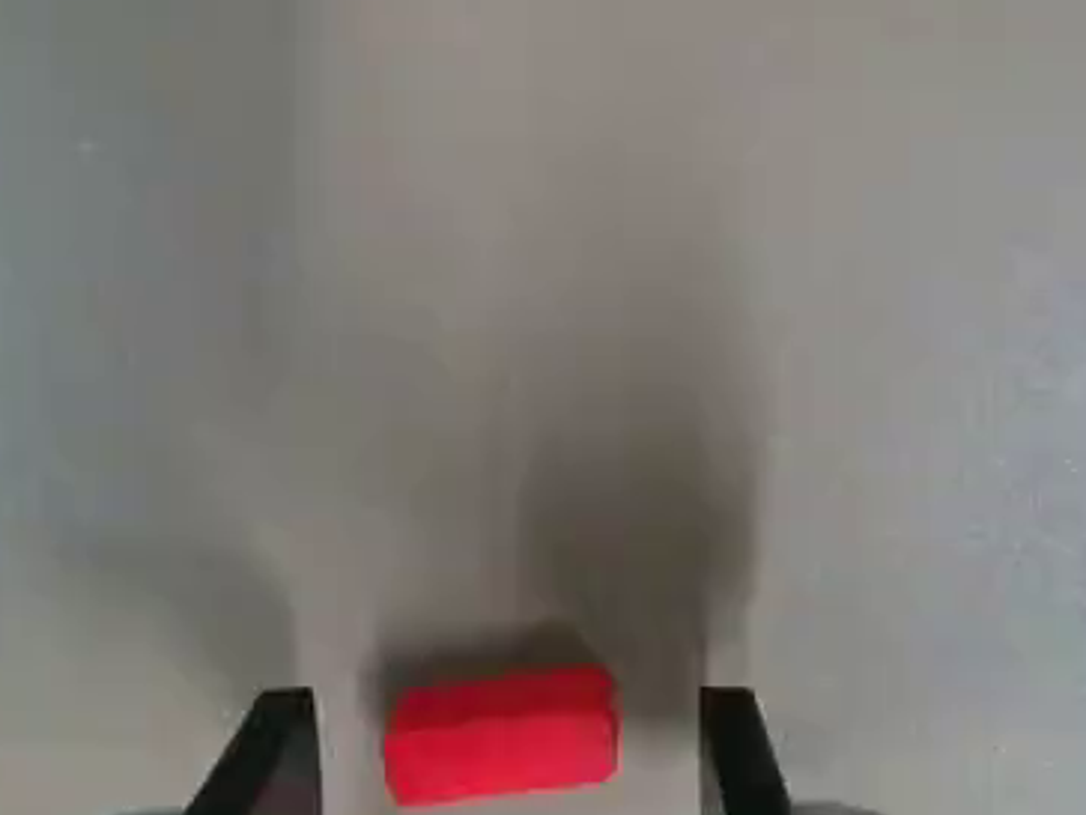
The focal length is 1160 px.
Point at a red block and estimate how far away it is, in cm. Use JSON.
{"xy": [511, 732], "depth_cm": 15.8}
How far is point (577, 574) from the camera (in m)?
0.161
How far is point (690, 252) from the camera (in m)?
0.151
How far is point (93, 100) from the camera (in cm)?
15.1
